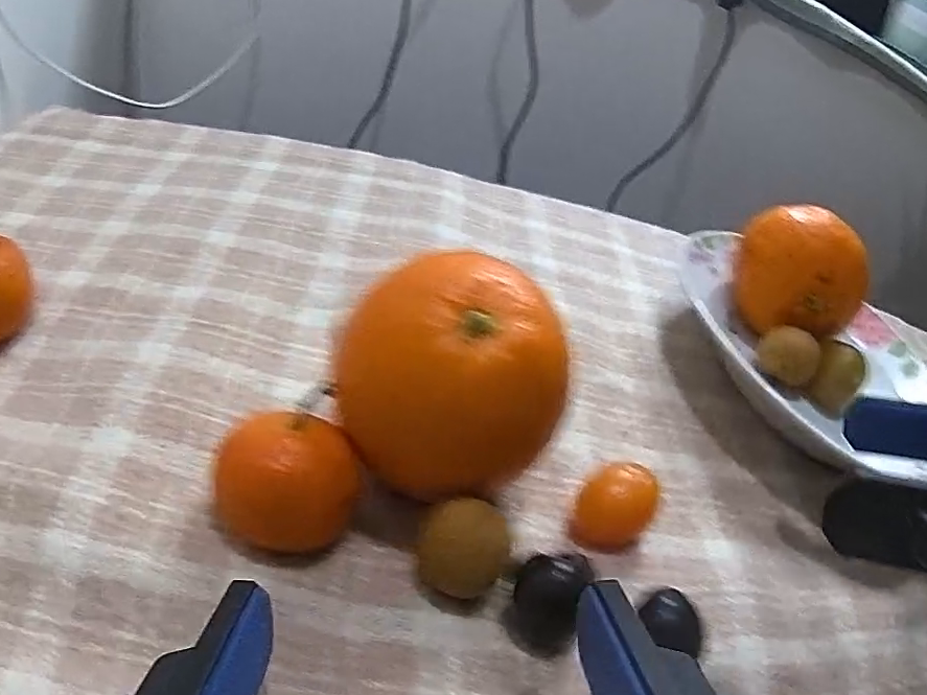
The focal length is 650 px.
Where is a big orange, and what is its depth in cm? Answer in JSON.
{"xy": [452, 362], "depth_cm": 13.9}
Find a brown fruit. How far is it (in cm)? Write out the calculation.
Pixel: (464, 546)
Edges: (454, 598), (473, 499)
Apparent size = sqrt((473 - 454)**2 + (598 - 499)**2) = 101 px
Real size ~ 2.5 cm
Depth = focal length * real size / apparent size = 650 * 2.5 / 101 = 16.1 cm
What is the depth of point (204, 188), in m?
0.28
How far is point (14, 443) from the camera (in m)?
0.16
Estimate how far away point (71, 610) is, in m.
0.13
